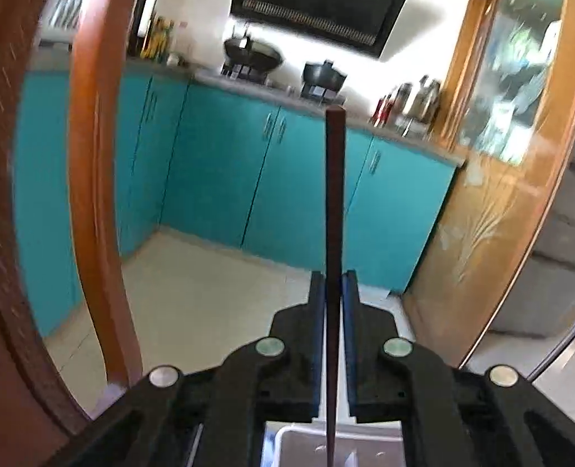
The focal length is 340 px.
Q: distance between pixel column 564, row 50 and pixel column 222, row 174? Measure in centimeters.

About 145.7 cm.

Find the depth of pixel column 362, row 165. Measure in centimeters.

Depth: 142.9 cm.

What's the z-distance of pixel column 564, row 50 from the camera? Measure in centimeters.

72.6 cm or so.

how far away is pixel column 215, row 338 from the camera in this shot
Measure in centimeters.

It's about 111.2 cm away.

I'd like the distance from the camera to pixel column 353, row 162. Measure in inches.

Roughly 56.2 in from the viewpoint.

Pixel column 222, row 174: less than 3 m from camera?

yep

